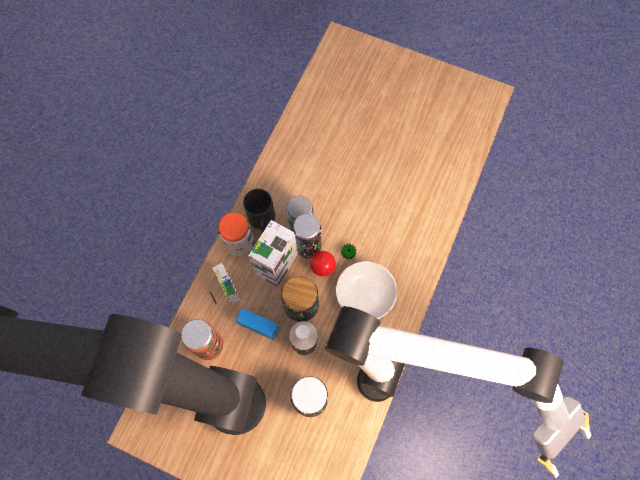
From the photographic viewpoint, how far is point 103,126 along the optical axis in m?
2.50

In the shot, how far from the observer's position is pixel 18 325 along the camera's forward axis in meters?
0.86

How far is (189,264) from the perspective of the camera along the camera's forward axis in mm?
2300

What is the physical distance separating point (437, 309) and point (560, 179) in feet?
2.48

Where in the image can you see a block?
(257, 324)

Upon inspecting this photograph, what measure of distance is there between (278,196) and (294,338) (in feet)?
1.35

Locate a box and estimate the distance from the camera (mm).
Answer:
(274,253), 1321 mm

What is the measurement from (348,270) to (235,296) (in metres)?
0.28

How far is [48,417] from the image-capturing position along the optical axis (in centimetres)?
211.6

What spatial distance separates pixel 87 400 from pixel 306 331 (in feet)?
4.06

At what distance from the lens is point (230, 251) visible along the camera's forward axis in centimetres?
146.5

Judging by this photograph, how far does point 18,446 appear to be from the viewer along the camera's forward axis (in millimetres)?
2085

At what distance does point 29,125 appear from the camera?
2.51 meters

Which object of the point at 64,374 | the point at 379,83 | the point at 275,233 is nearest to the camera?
the point at 64,374

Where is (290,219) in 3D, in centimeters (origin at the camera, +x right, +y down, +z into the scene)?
(-7.1, -5.0, 143.1)

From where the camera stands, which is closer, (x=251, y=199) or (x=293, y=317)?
(x=293, y=317)

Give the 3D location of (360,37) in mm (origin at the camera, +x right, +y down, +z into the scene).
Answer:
(116, -582, 1703)

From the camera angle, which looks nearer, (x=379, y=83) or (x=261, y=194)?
(x=261, y=194)

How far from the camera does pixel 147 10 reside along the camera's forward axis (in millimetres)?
2701
